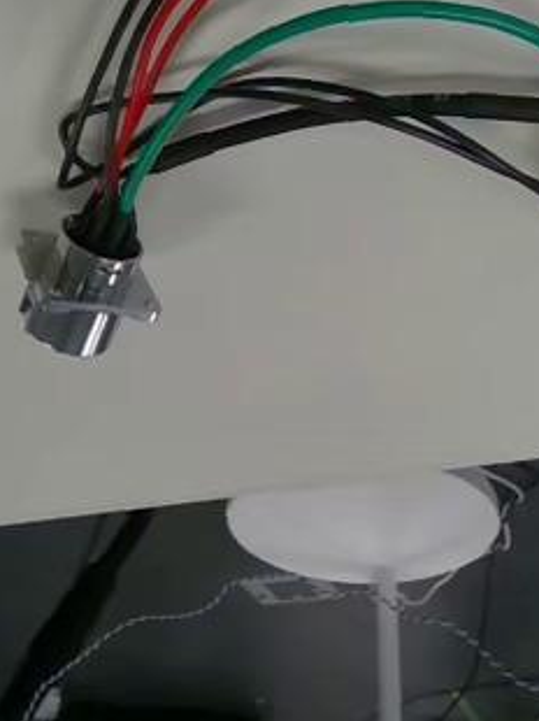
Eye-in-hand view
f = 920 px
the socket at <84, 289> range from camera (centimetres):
22
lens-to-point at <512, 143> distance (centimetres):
19
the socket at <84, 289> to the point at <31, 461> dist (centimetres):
10
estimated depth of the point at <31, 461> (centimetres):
30
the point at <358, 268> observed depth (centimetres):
22
